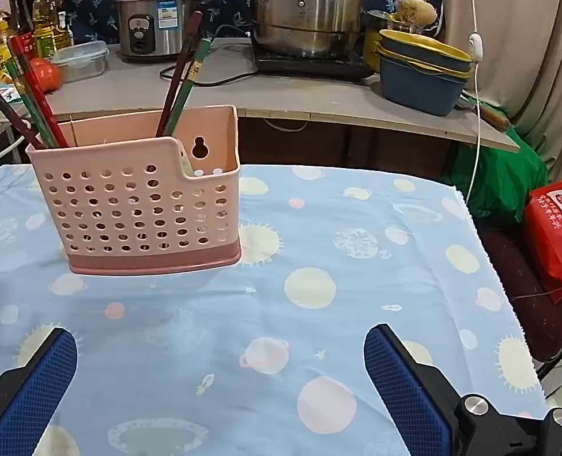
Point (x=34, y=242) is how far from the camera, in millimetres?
approx. 352 millimetres
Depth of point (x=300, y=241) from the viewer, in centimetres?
approx. 39.3 centimetres
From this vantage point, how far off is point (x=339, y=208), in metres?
approx. 0.446 metres
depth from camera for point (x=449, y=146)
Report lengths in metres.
approx. 0.811 metres
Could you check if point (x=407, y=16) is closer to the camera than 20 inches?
no
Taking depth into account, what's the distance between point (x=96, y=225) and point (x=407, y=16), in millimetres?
approx. 906 millimetres
